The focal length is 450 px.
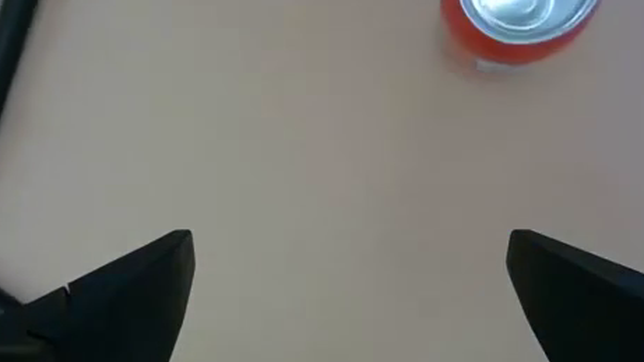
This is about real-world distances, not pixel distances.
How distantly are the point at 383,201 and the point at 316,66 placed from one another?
110 mm

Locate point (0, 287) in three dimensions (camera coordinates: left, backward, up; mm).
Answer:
(286, -392, -94)

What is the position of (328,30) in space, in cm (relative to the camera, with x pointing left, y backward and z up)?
(-0.5, -32.2, 10.8)

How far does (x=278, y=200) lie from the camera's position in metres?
0.346

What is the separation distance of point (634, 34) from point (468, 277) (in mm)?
191

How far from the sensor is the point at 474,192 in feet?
1.054

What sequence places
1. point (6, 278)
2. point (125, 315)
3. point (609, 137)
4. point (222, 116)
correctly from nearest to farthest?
point (125, 315) < point (609, 137) < point (222, 116) < point (6, 278)

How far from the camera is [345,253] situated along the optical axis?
342mm

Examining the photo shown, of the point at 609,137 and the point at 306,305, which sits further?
the point at 306,305

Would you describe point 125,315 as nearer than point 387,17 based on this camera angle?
Yes

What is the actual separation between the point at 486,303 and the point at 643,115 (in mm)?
162

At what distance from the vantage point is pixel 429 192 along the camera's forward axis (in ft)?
1.071

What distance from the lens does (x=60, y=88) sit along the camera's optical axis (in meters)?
0.360

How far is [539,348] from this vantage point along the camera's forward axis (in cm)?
32.9

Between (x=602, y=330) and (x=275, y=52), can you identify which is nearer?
(x=602, y=330)

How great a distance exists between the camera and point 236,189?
0.350 m

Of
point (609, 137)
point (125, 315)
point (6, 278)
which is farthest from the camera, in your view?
point (6, 278)

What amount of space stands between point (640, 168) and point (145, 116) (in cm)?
35.5

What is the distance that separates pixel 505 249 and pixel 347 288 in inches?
4.62

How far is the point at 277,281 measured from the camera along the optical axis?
0.354 metres

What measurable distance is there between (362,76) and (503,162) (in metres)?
0.115

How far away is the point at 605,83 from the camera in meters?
0.292

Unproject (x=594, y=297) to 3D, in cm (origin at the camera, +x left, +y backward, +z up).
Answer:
(-4.8, -8.0, -2.0)
